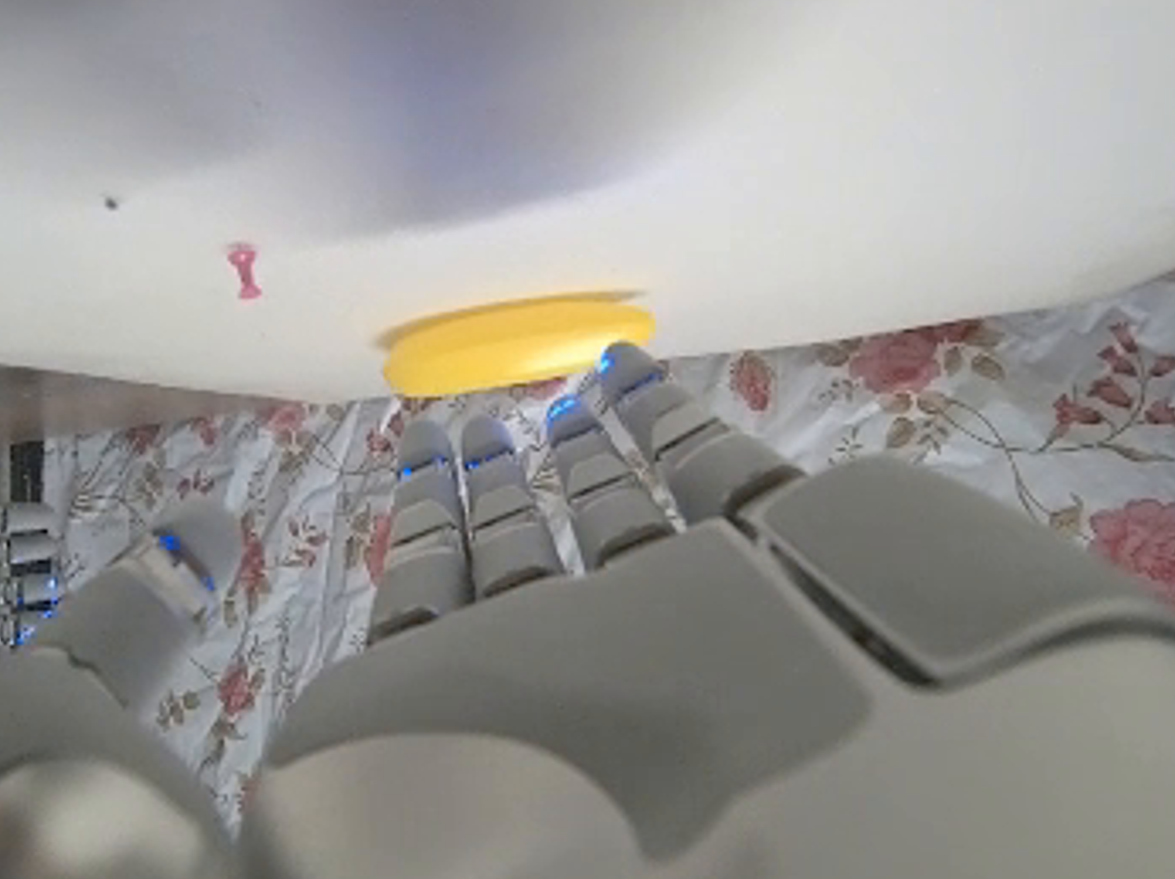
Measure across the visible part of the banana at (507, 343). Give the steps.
Real size ~ 13.5 cm
Opposite edges: (385, 364), (653, 319)
Apparent size = sqrt((653 - 385)**2 + (364 - 319)**2) = 272 px
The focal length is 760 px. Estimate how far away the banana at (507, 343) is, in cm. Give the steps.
Distance = focal length * real size / apparent size = 760 * 13.5 / 272 = 37.7 cm
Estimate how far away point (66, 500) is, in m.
0.948
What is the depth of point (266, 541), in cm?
80.8
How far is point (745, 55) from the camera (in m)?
0.158
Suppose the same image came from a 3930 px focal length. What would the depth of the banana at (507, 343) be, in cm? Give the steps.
Distance = focal length * real size / apparent size = 3930 * 13.5 / 272 = 195.1 cm
